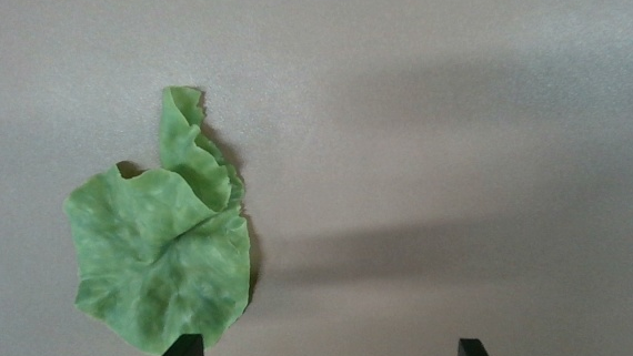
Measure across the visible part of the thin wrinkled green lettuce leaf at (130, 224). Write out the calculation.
Actual span ≈ 9.1 cm
Endpoints: (72, 232), (239, 212)
Span in pixels = √((239 - 72)² + (232 - 212)²) = 168 px
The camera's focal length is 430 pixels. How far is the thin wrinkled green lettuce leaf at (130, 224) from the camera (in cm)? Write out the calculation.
Depth = focal length · actual span / span in pixels = 430 · 9.1 / 168 = 23.3 cm
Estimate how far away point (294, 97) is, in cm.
22.2
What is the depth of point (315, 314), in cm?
24.9
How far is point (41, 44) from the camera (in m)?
0.22
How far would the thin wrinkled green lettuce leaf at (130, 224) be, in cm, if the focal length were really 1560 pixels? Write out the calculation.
Depth = focal length · actual span / span in pixels = 1560 · 9.1 / 168 = 84.5 cm
